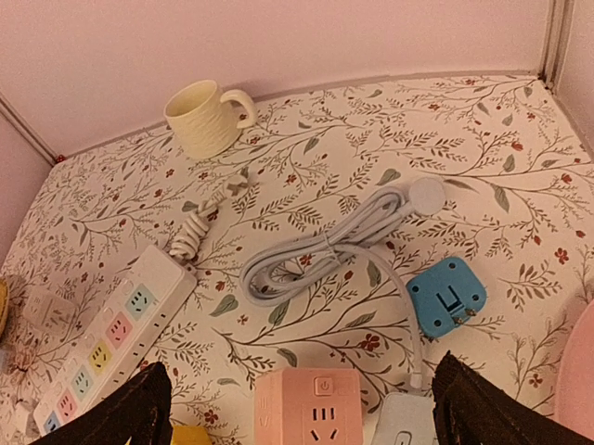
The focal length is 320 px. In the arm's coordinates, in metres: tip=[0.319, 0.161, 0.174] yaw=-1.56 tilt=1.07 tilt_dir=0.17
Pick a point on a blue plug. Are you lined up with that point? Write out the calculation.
Blue plug: pixel (445, 297)
Going straight down, the gripper lands at: (353, 396)
Offset right in the picture ≈ 0.080 m
Offset up in the picture ≈ 0.072 m
Picture right, in the arm's axes = (cos(yaw), sin(yaw)) = (cos(-1.56), sin(-1.56)) = (0.011, -1.000)
Picture up, in the arm's axes = (-sin(yaw), cos(yaw)) = (1.000, 0.011)
Move = offset right × picture right + offset up × picture up = 0.080 × (0.011, -1.000) + 0.072 × (1.000, 0.011) = (0.073, -0.079) m
Target = tip + move = (0.319, 0.161) + (0.073, -0.079) = (0.392, 0.082) m
Length of the move = √(0.073² + (-0.079)²) = 0.108 m
Lined up (within 0.02 m)? 0.108 ≥ 0.02, so no
